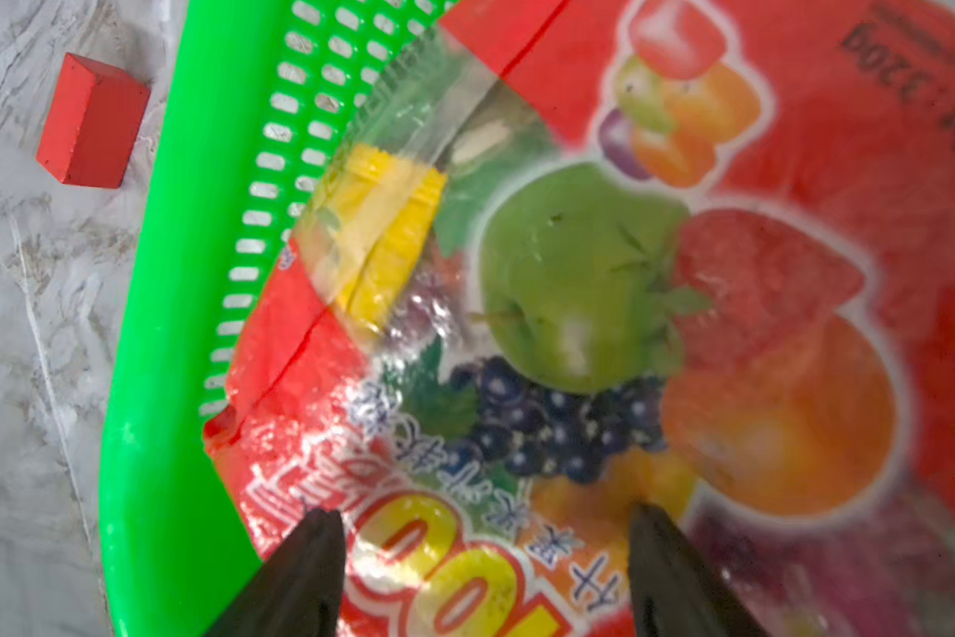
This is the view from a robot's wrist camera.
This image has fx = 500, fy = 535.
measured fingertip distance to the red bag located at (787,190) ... 8.0 cm
